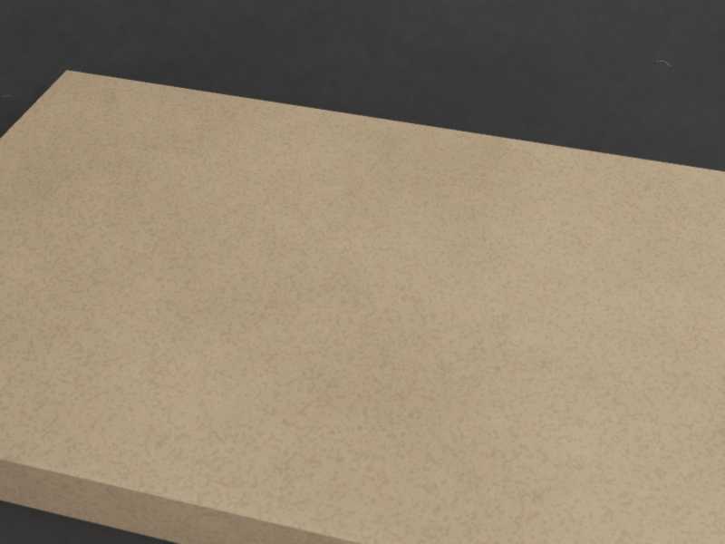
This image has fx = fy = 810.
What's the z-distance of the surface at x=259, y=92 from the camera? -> 29.6 centimeters
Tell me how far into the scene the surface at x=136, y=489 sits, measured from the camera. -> 15.7 centimeters
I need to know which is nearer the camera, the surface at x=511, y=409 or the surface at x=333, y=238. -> the surface at x=511, y=409
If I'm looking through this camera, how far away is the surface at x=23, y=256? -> 20.2 centimeters
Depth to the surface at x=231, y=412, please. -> 17.0 centimeters
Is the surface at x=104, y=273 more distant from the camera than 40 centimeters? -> no
